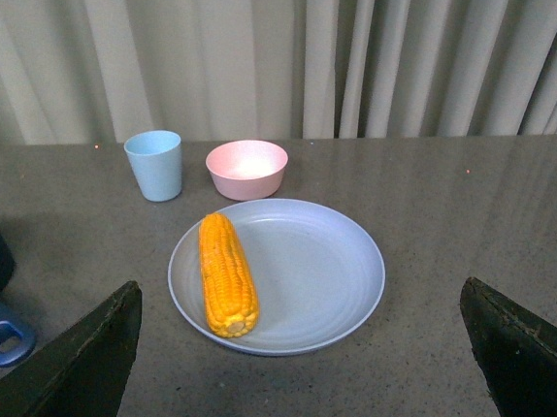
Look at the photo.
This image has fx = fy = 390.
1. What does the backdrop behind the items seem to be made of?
It seems to be made of pale fabric hanging in folds, like a curtain.
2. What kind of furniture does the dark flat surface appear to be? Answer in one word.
Table
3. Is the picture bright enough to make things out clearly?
Yes, the scene is evenly lit and things are easy to make out.
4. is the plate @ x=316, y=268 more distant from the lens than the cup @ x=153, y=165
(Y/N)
N.
